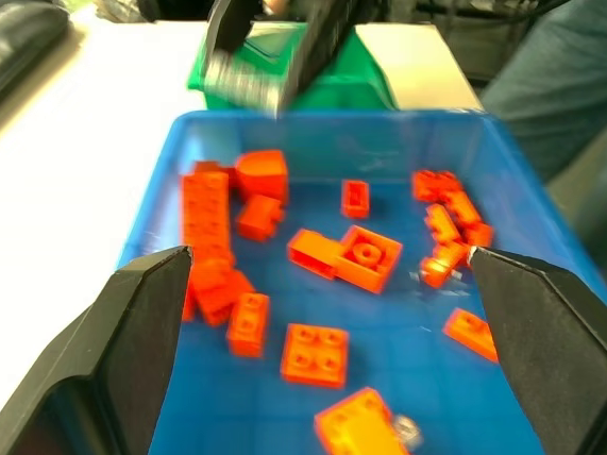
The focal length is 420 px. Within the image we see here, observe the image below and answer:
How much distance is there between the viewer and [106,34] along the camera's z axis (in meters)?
0.57

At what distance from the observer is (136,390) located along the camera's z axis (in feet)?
0.22

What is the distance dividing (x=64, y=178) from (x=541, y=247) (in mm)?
354

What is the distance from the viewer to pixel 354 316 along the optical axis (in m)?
0.25

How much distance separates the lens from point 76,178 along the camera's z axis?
1.135 ft

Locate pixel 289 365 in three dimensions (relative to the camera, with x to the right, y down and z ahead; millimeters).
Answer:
(-7, 71, 215)

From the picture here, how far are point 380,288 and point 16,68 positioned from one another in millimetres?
465

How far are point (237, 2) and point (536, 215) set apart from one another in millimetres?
201

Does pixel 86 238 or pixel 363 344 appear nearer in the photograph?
pixel 363 344

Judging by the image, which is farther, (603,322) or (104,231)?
(104,231)

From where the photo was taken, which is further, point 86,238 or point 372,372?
point 86,238

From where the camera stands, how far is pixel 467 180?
0.32 meters

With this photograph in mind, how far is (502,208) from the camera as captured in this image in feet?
0.90

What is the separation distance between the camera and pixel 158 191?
0.797 feet

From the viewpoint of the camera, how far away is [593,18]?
22.16 inches

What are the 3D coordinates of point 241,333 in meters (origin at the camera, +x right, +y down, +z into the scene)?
(-0.033, 0.056, 0.219)

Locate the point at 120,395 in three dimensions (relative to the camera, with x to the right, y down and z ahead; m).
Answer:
(-0.028, 0.026, 0.063)

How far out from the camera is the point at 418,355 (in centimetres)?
23.1

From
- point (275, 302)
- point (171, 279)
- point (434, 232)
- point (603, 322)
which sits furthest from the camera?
point (434, 232)

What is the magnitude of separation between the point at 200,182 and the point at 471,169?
0.20 meters

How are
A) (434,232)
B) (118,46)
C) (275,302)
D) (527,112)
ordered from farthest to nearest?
(527,112) > (118,46) > (434,232) > (275,302)

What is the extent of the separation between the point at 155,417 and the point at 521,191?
0.806ft

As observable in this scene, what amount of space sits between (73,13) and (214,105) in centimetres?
47.7
